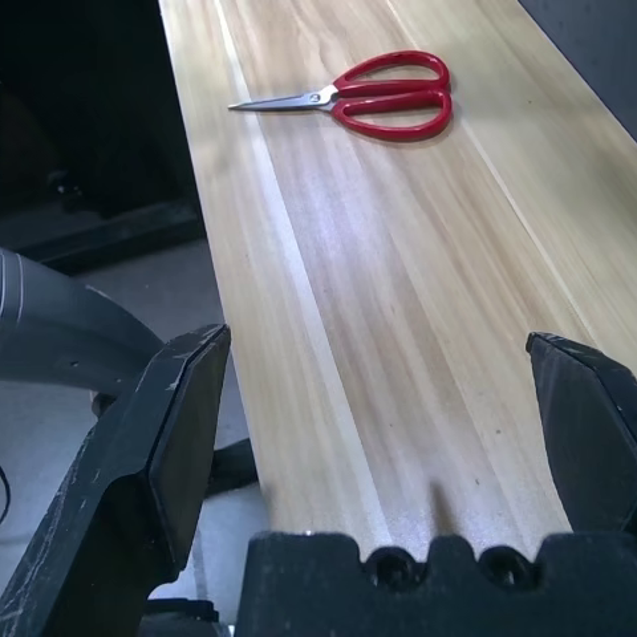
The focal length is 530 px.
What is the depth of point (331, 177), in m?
0.363
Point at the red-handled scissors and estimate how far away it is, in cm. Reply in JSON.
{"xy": [352, 96], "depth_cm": 40.1}
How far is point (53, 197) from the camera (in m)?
1.241
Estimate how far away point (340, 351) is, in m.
0.296
